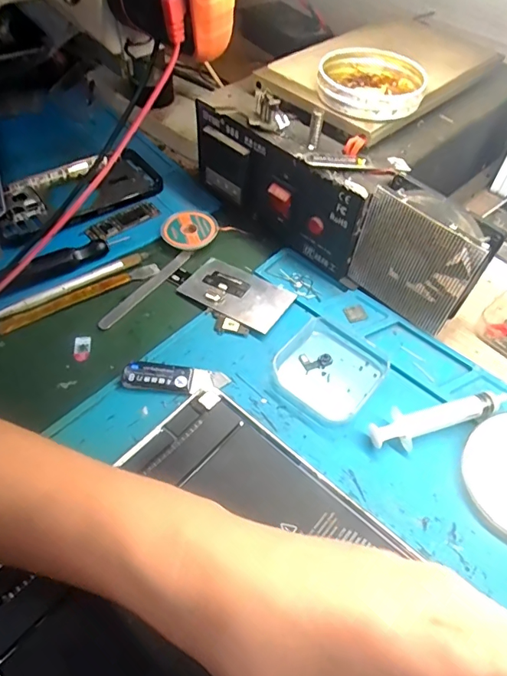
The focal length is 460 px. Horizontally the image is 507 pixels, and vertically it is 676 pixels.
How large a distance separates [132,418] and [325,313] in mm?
152

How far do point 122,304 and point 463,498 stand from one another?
255 mm

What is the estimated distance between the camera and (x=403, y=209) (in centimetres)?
28.7

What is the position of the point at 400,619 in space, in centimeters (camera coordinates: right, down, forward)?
(4.4, 8.4, 13.8)

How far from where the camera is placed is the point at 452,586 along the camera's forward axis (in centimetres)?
15.2

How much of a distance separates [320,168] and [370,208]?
0.04 meters

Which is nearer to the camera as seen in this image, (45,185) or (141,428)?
(141,428)

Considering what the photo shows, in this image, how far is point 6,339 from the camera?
32.0 cm

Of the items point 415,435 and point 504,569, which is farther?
point 415,435

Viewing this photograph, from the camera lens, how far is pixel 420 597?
0.15m

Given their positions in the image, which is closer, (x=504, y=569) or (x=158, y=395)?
(x=504, y=569)

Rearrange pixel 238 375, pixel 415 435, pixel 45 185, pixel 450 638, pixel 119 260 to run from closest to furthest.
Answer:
pixel 450 638 → pixel 415 435 → pixel 238 375 → pixel 119 260 → pixel 45 185

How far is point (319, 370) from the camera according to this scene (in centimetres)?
31.0

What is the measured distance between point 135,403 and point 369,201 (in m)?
0.20

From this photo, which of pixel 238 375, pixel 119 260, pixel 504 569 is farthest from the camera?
pixel 119 260

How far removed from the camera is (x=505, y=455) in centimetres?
27.0

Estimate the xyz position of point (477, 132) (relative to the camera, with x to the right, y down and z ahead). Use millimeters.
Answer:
(178, -163, 367)

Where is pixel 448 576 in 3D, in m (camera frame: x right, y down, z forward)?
(0.066, 0.081, 0.156)

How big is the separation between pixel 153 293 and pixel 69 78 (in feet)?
0.96

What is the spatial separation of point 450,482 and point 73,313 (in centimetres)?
27.2

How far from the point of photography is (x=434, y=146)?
1.075ft

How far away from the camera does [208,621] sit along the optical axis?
0.479ft

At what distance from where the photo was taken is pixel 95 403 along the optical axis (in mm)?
290
